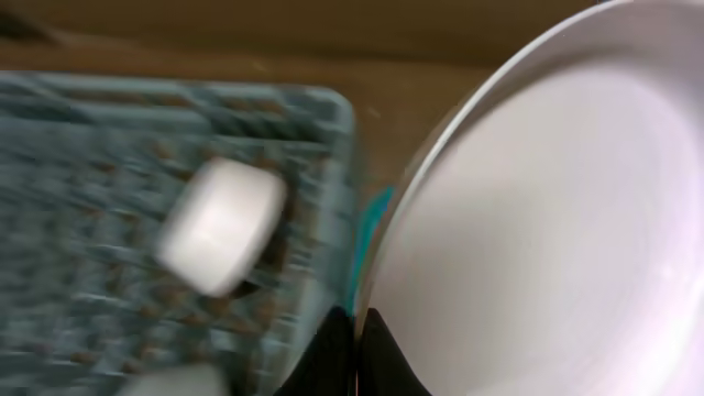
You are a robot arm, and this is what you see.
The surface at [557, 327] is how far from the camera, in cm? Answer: approx. 14.4 centimetres
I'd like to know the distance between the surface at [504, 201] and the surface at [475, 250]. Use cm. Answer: approx. 2.1 centimetres
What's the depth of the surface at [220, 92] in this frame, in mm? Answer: approx. 321 millimetres
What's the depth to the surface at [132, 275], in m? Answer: approx. 0.343 metres
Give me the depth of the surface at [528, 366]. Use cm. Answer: approx. 13.9 centimetres
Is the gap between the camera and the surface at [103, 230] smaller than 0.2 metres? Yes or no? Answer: no
